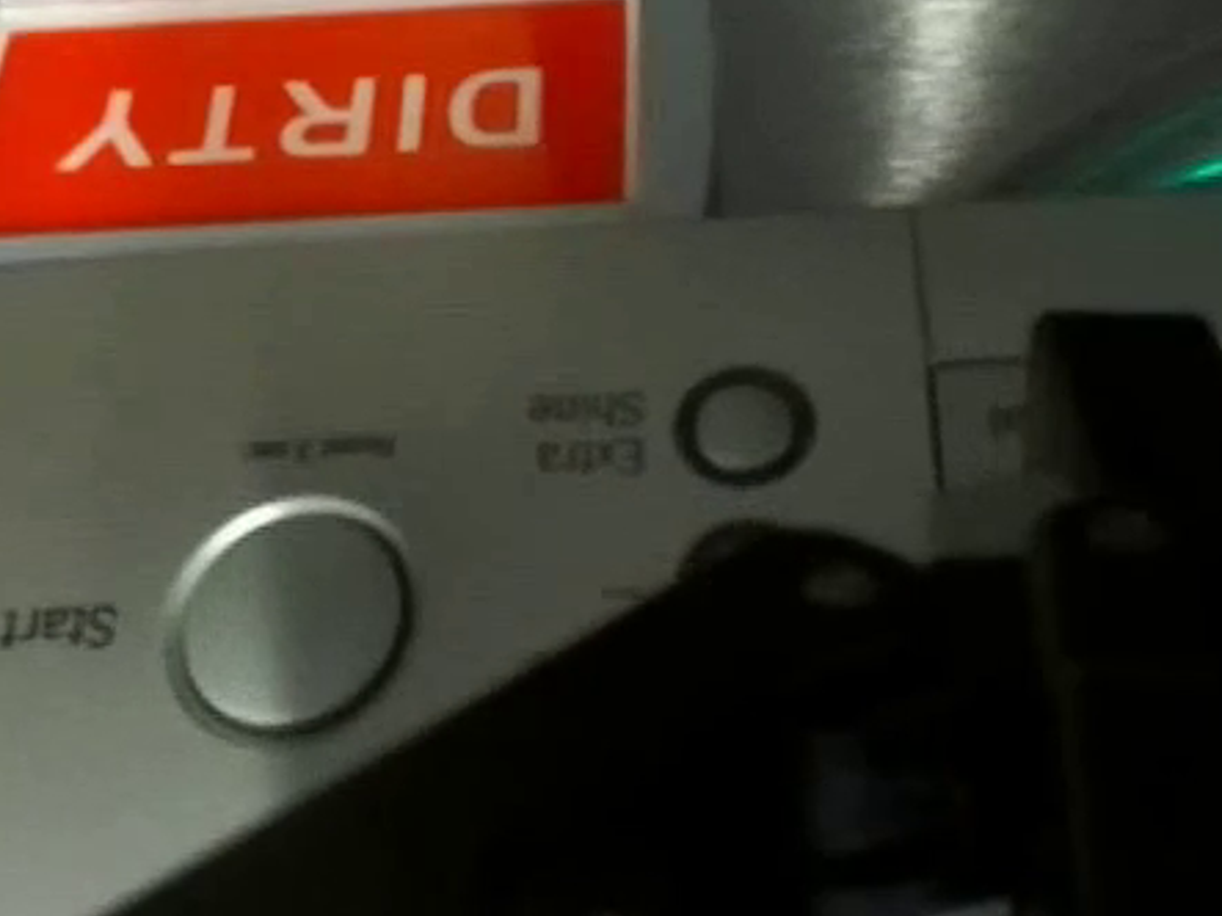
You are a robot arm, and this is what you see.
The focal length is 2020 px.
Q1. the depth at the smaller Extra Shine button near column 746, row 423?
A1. 7.5 inches

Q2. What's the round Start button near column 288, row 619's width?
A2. 0.9 inches

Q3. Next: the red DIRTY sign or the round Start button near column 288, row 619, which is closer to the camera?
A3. the round Start button

